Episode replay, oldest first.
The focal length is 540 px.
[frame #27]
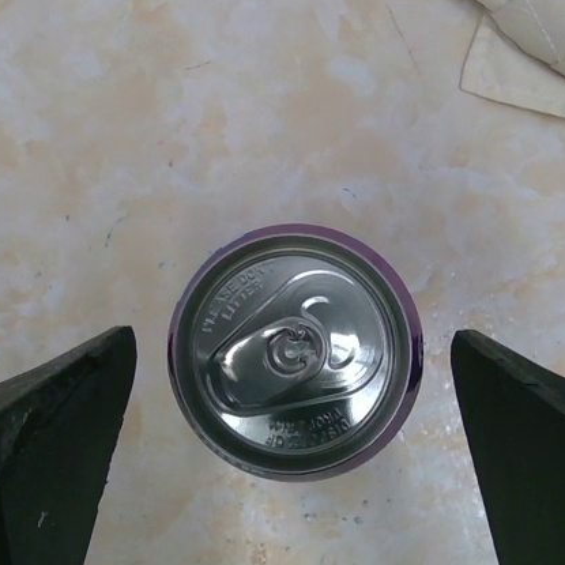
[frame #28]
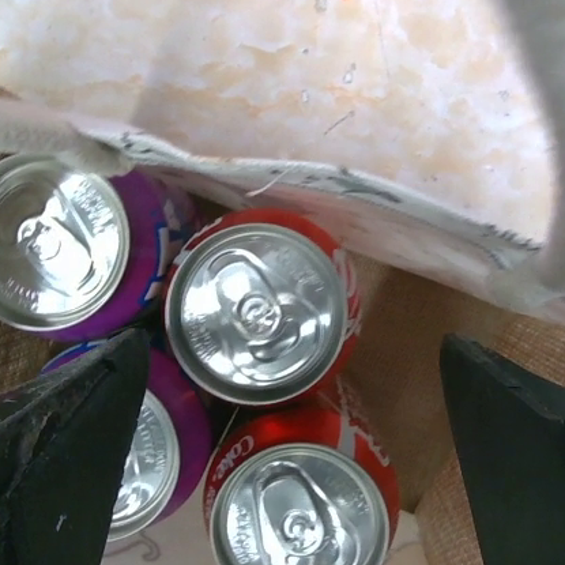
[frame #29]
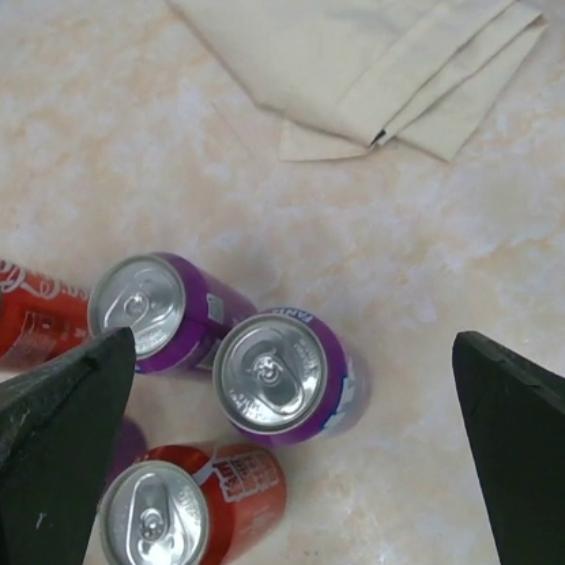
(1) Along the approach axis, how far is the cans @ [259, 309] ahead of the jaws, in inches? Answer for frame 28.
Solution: 0.5 in.
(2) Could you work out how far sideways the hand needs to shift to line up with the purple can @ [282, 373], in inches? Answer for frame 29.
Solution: Left by 0.3 in.
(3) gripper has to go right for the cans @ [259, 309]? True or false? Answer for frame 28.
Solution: False.
